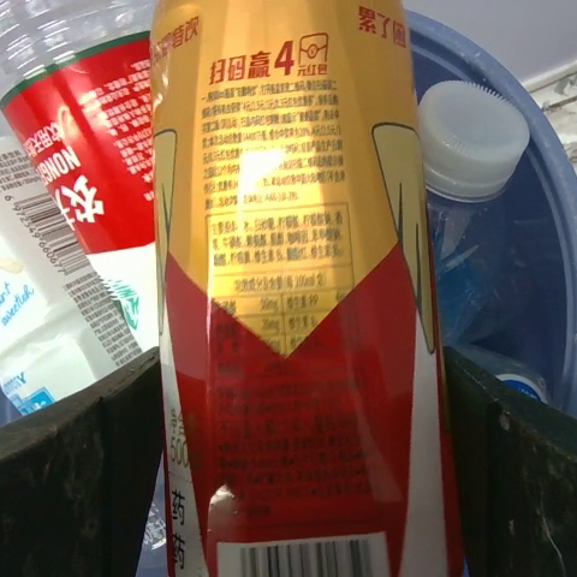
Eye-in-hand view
Operator: Does the gripper move toward the bottle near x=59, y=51 when it travels right? Write 1 for yes and 0 for no.
Robot: 0
Operator: Where the bottle near x=59, y=51 currently is, that's where the barcode near x=37, y=209 should go; what's the move in the camera's left/right, up/down and forward/back directions? Give it in mm.
Robot: Right 28 mm, then up 39 mm, then back 40 mm.
